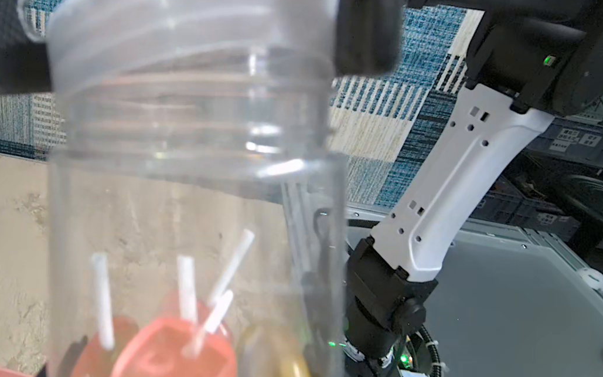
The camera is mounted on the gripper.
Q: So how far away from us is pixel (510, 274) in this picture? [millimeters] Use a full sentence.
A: Pixel (510, 274) sits 801 millimeters from the camera.
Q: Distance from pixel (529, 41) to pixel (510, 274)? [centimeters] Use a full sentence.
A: Pixel (529, 41) lies at a distance from pixel (510, 274) of about 51.6 centimeters.
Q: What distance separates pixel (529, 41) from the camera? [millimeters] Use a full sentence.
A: Pixel (529, 41) has a depth from the camera of 373 millimeters.
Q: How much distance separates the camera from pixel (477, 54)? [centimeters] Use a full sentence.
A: Pixel (477, 54) has a depth from the camera of 40.2 centimeters.
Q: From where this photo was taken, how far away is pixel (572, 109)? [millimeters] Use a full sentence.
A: Pixel (572, 109) sits 370 millimeters from the camera.
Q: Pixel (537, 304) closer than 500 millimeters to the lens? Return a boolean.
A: False
